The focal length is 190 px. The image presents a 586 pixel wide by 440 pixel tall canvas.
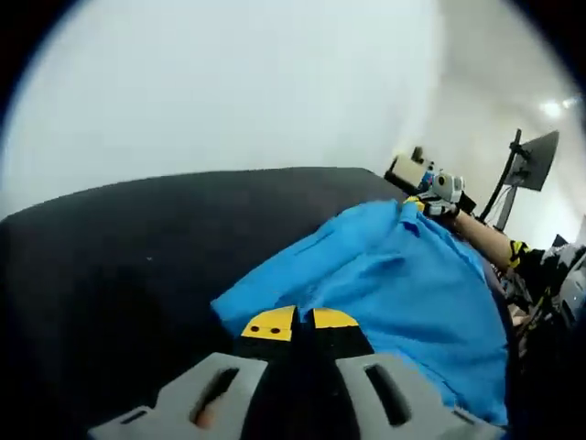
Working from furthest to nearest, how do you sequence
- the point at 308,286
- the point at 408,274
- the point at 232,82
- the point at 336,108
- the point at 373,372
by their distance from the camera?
the point at 336,108
the point at 232,82
the point at 408,274
the point at 308,286
the point at 373,372

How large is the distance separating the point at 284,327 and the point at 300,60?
357 millimetres

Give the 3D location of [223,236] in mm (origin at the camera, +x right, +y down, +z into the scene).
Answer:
(-61, 13, 154)

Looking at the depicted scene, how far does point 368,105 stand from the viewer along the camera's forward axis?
48.6 centimetres

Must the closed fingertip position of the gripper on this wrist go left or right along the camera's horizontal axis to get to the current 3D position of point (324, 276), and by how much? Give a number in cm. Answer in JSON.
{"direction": "right", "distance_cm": 2.5}

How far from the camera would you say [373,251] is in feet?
0.652

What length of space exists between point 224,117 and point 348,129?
375mm

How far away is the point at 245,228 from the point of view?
174 mm

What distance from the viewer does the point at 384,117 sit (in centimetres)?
62.5

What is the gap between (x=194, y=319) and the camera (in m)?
0.088

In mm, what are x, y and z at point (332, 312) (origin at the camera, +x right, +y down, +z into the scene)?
(20, 49, 95)

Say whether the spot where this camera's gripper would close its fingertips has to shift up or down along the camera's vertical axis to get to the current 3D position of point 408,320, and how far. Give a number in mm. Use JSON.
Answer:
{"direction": "down", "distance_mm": 29}

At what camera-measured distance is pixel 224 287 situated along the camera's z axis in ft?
0.379

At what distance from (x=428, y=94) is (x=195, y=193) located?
175.4cm

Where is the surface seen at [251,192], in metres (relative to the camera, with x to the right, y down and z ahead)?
(-0.057, -0.036, 0.239)

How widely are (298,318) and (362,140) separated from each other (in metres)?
0.633

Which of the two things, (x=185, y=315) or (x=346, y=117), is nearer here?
(x=185, y=315)

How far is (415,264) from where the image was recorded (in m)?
0.197

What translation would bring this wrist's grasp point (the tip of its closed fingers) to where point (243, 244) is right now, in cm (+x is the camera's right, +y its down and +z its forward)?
(-4.2, -3.1, 3.2)

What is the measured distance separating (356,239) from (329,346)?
153mm

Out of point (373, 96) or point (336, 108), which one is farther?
point (373, 96)

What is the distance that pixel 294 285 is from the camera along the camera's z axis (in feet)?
0.434

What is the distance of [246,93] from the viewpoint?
226mm

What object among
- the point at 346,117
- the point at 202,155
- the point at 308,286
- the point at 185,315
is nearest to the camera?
the point at 185,315

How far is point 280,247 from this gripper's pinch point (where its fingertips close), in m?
0.053

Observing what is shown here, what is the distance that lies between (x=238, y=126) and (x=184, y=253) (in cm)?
21.1

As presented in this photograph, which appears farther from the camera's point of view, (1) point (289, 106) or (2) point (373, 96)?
(2) point (373, 96)
